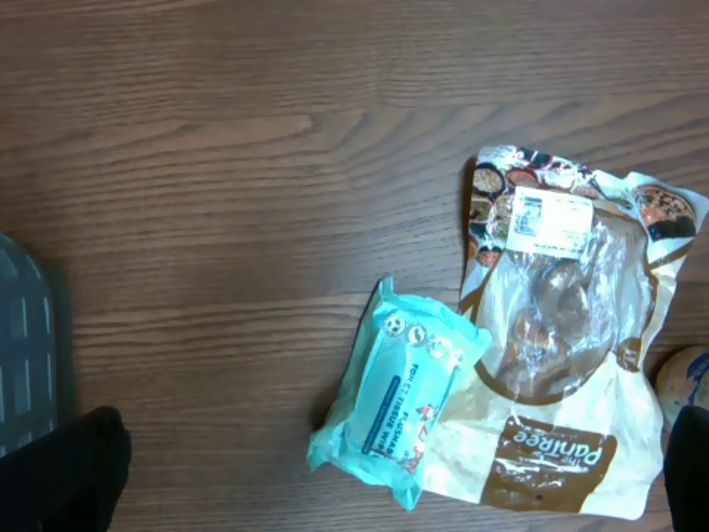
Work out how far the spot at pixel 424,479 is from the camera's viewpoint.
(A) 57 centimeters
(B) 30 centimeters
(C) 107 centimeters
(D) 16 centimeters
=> B
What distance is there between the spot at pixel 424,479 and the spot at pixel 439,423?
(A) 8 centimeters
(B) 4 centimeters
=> B
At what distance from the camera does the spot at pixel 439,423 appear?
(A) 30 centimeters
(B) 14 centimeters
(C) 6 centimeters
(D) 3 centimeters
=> A
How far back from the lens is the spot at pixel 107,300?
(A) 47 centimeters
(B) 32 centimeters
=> B
